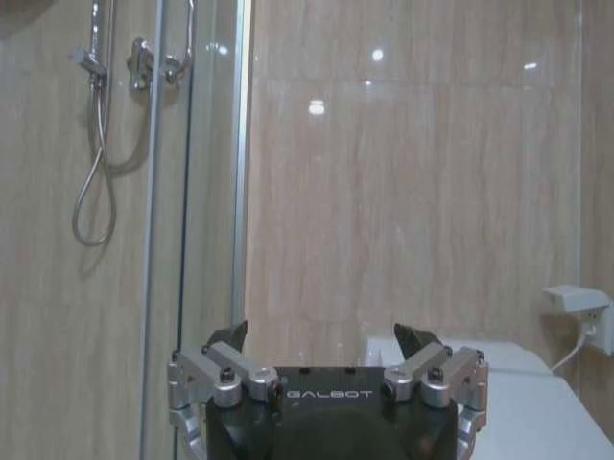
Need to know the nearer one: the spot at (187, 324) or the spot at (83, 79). The spot at (187, 324).
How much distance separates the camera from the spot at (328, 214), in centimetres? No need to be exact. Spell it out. One hundred three centimetres.
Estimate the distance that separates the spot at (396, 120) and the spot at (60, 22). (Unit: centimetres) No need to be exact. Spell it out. One hundred fifteen centimetres.
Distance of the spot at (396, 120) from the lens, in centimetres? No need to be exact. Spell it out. One hundred one centimetres.
